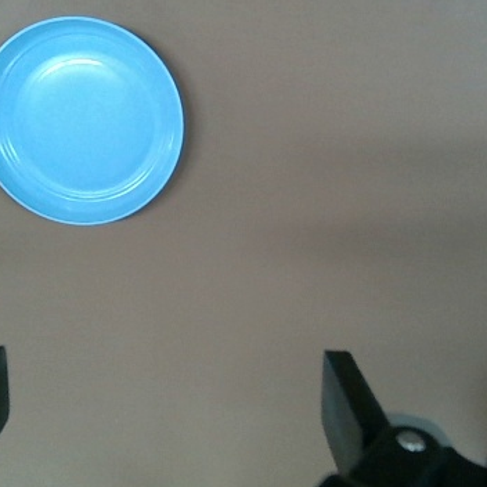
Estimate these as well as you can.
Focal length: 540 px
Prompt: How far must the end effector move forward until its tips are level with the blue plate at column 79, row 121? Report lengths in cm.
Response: About 36 cm.

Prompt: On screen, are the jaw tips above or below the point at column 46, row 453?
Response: Above.

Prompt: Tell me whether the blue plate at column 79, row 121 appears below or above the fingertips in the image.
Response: Above.

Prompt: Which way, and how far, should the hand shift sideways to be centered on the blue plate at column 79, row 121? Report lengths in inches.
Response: Left by 4 in.

